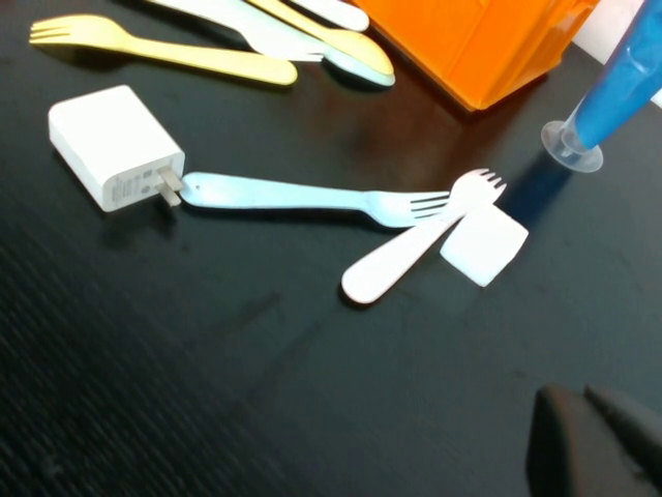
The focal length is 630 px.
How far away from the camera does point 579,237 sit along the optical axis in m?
0.431

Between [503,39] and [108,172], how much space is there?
275 mm

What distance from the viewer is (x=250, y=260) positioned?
333mm

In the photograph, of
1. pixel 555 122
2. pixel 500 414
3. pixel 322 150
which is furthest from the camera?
pixel 555 122

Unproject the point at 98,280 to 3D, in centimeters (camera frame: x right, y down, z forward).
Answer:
(-10.9, 0.8, 29.8)

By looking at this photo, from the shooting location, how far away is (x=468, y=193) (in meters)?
0.410

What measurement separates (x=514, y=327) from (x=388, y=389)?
0.097 metres

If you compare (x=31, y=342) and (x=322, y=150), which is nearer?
(x=31, y=342)

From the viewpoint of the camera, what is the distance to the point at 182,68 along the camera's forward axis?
403 mm

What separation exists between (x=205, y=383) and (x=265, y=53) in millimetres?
253

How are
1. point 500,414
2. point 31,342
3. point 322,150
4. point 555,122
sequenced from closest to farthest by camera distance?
point 31,342 → point 500,414 → point 322,150 → point 555,122

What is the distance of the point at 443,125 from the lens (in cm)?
45.5

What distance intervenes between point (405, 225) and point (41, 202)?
201 millimetres

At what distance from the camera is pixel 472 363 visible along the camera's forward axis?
34.2cm

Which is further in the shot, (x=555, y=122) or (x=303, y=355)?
(x=555, y=122)

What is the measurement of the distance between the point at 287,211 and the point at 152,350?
0.381ft

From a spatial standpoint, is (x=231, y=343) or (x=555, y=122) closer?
(x=231, y=343)

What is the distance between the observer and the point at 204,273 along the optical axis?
319 mm

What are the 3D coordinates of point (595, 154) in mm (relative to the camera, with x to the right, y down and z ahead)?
(204, -82, 485)

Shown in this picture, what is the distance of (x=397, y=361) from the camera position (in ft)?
1.075

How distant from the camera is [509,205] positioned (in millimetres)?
428

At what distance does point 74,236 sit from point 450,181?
240mm

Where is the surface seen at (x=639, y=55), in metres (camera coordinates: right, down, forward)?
(0.195, -0.130, 0.397)
